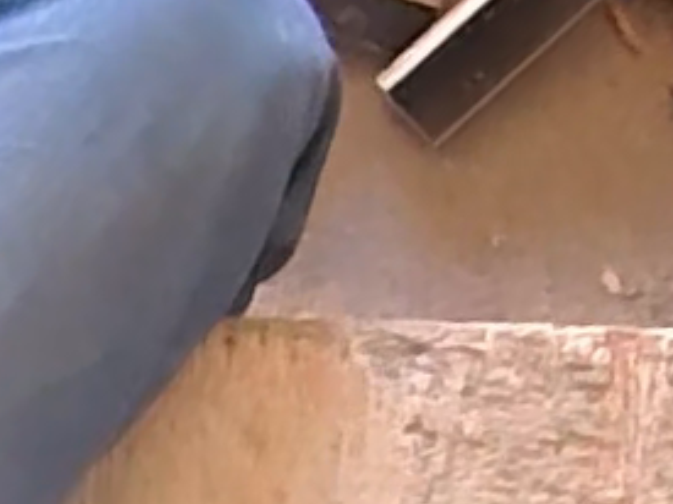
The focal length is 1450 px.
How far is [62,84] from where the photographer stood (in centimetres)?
42.8

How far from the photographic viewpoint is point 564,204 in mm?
1159

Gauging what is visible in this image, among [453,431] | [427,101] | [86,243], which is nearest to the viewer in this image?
[86,243]

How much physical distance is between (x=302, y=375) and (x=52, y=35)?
0.134 meters

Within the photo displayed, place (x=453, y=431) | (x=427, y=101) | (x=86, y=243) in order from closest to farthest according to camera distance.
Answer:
1. (x=86, y=243)
2. (x=453, y=431)
3. (x=427, y=101)

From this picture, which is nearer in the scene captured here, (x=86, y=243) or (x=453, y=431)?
(x=86, y=243)

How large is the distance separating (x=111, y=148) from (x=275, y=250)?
0.298 feet

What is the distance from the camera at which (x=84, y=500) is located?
1.515 feet

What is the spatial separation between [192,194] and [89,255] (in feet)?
0.122

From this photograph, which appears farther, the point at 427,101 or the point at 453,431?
the point at 427,101

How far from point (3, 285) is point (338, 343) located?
0.118 meters

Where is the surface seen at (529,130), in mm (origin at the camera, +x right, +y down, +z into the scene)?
(153, -96, 1145)

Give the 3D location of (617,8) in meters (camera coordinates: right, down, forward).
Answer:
(0.220, -0.190, 1.124)

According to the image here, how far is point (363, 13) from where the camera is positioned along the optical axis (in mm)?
1106

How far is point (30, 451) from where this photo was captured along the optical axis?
16.37 inches

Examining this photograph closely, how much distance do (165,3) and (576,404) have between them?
0.598 ft

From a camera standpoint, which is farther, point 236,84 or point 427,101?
point 427,101

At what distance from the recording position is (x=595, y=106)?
1137 millimetres

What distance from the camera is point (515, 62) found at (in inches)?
43.87

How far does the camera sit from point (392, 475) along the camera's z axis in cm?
46.2

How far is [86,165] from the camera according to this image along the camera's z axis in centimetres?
41.9

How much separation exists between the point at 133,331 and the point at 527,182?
2.497 ft

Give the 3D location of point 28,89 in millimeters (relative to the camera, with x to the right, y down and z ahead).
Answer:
(-91, -48, 426)
